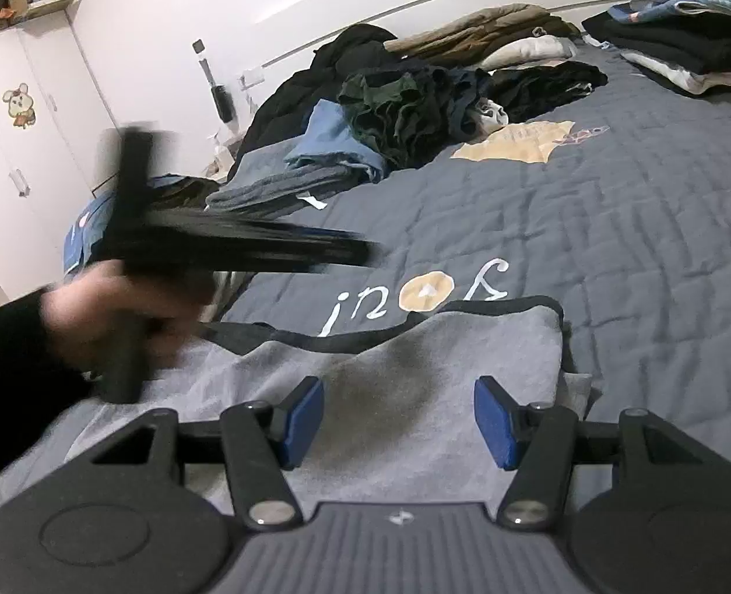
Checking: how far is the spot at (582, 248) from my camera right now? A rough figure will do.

approx. 15 inches

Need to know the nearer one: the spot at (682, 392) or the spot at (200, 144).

the spot at (682, 392)

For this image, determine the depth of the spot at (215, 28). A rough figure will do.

approx. 66 inches

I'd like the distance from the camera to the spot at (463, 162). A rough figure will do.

approx. 26 inches

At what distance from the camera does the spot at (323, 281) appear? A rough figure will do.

approx. 21 inches

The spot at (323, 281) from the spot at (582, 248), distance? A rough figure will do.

approx. 12 inches

